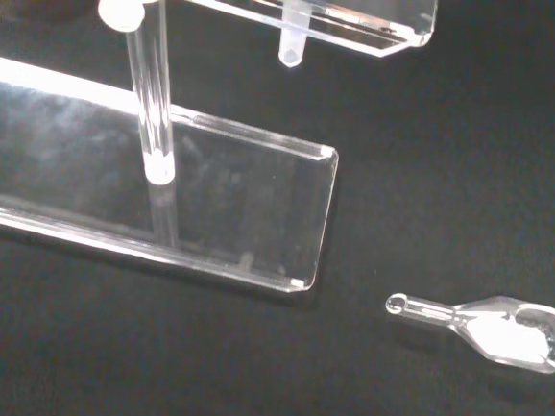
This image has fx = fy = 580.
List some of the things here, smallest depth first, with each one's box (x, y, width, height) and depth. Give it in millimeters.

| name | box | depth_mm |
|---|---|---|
| clear test tube | [127, 0, 48, 185] | 243 |
| clear acrylic rack | [0, 0, 422, 292] | 341 |

